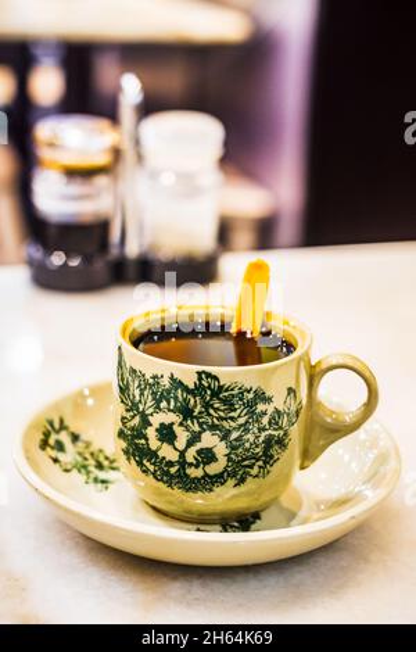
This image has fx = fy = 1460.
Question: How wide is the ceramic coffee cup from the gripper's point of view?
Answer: 79 mm

